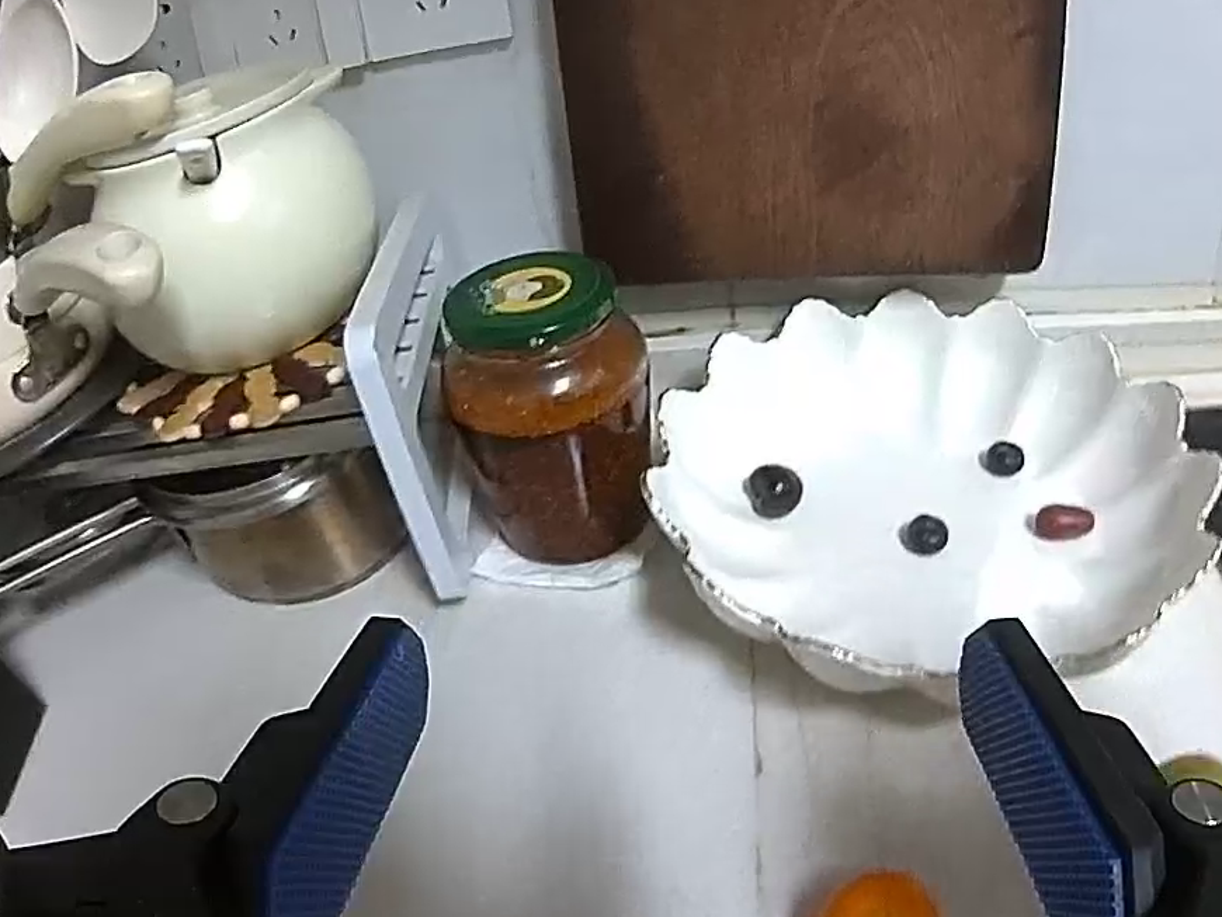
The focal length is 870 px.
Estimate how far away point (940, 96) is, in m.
0.422
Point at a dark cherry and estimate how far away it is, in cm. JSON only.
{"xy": [776, 490], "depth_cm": 44.4}
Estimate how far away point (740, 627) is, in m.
0.344
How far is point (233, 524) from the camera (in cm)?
37.5
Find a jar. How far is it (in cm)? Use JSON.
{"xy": [542, 364], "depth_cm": 38.0}
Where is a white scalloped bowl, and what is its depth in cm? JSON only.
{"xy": [885, 407], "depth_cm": 50.7}
